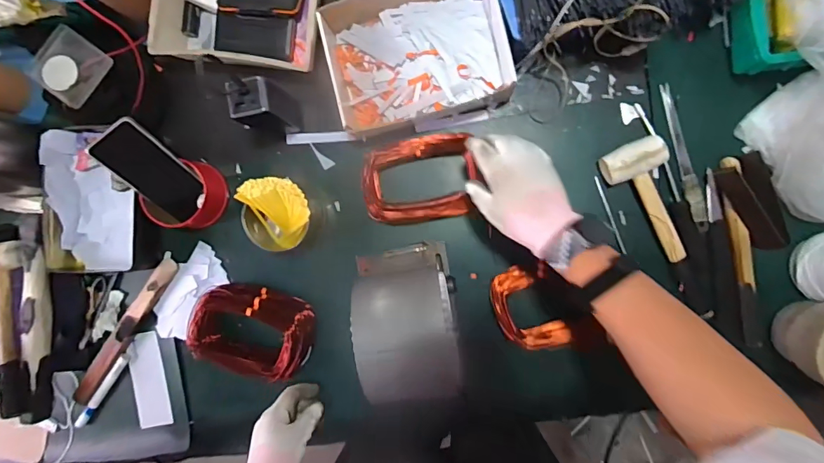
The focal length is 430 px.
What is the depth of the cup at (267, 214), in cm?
63.4
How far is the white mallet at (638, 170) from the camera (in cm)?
60.2
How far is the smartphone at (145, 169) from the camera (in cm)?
61.3
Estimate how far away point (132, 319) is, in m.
0.684
